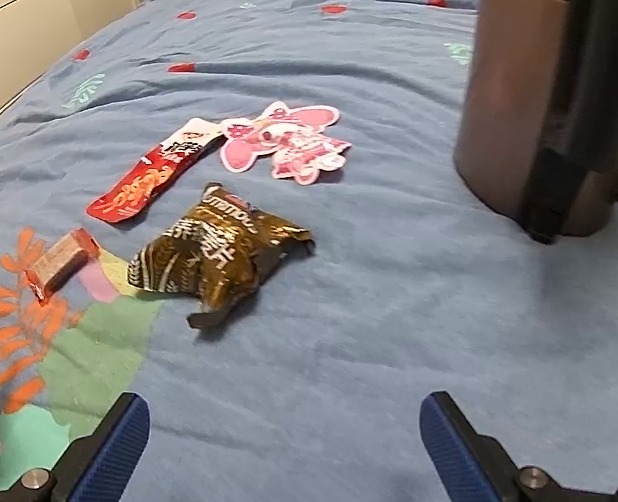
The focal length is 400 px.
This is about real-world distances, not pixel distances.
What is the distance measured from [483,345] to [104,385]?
0.203 meters

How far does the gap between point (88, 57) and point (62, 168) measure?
0.486 meters

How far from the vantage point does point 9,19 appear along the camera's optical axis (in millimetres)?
784

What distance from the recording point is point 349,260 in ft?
0.740

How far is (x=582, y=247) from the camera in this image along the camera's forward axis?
0.710ft

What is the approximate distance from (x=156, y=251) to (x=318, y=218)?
101 mm

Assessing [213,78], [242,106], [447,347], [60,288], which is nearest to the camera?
[447,347]

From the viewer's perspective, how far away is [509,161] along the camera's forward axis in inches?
9.11

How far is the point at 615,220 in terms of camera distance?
0.784ft

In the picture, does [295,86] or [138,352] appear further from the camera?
[295,86]

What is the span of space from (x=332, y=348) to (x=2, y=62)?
4.154ft

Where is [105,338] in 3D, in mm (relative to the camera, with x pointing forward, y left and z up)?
(209, 121, -51)

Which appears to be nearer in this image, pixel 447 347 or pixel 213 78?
pixel 447 347

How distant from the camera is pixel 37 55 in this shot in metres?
0.942

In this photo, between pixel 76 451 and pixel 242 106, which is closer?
pixel 76 451

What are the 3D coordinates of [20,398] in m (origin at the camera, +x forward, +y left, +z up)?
(0.183, 0.178, -0.087)

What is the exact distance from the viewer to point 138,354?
0.656 feet

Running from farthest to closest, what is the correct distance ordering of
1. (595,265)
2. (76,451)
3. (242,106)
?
1. (242,106)
2. (595,265)
3. (76,451)

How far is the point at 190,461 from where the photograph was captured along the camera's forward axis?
157 millimetres

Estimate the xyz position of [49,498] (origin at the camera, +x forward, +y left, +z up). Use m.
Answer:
(0.058, 0.055, -0.052)

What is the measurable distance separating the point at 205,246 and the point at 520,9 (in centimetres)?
22.1

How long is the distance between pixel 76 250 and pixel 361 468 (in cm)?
23.3

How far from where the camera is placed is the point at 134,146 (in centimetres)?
33.8
